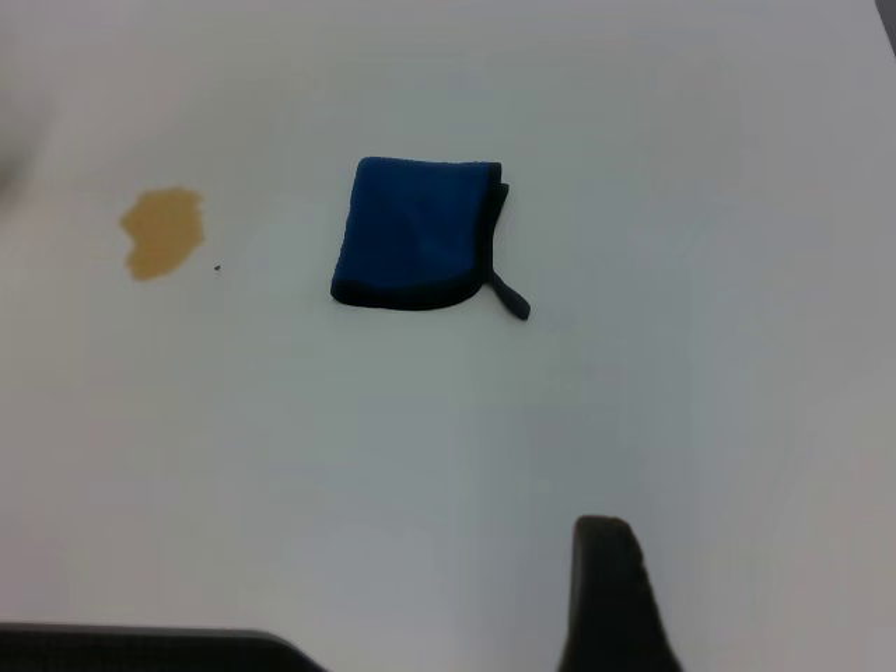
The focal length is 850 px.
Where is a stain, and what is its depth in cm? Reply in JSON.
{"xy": [163, 233], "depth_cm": 60.8}
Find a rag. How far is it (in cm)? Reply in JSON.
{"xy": [417, 252], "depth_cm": 57.9}
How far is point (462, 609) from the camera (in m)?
0.462
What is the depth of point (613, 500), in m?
0.491
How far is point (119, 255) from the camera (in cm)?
59.9
